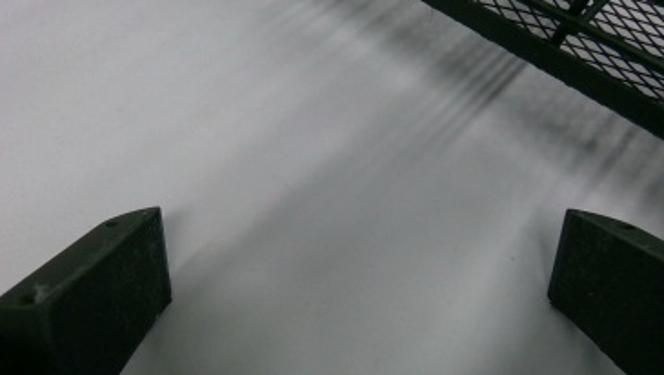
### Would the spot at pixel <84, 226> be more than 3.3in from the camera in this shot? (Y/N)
Y

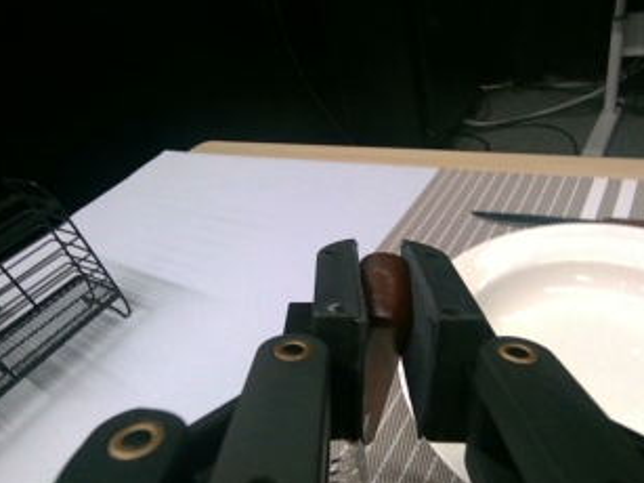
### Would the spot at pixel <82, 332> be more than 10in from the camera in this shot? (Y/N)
Y

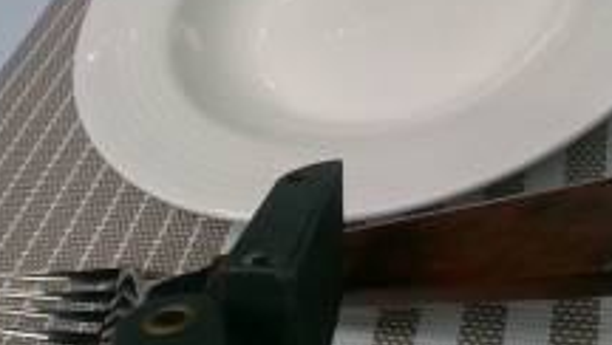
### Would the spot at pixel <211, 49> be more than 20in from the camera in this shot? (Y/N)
N

